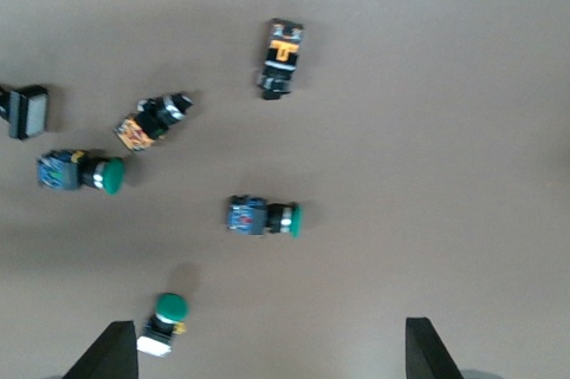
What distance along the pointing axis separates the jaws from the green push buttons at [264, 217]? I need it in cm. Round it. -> About 33 cm.
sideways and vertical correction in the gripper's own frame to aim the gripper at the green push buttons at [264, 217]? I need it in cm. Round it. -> 3 cm left, 4 cm down.
